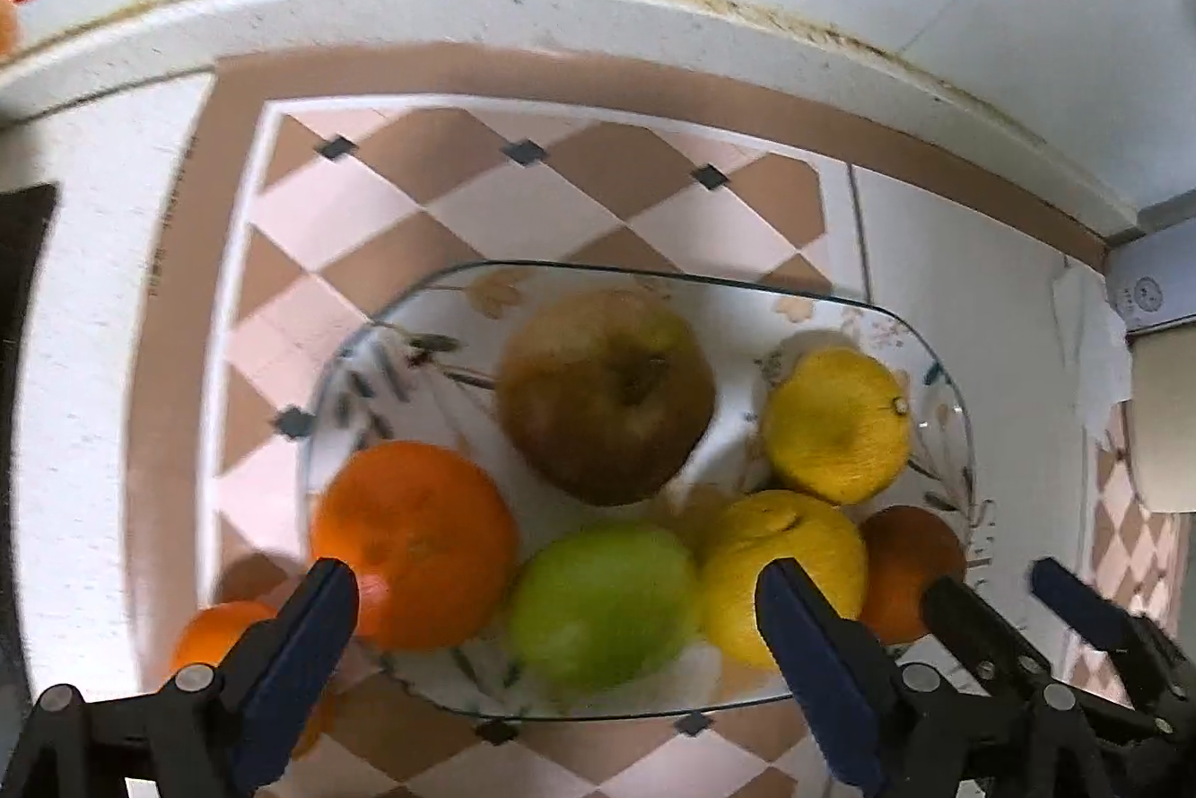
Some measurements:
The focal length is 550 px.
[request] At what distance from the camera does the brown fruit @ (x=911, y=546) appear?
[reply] 16.4 centimeters.
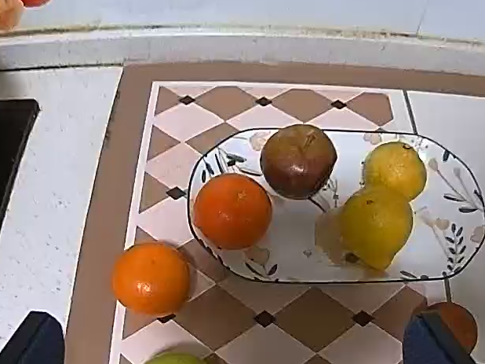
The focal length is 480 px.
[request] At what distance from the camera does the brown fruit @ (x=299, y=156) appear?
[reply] 40.1 centimeters.
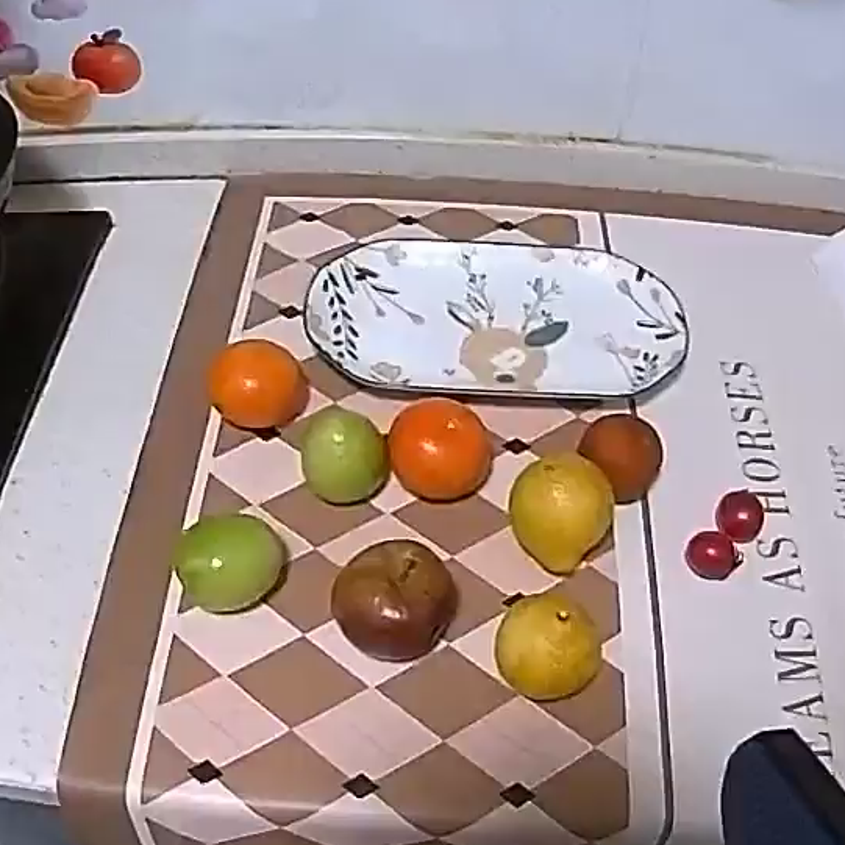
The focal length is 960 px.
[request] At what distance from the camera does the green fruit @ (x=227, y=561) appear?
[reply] 53.4 centimeters.
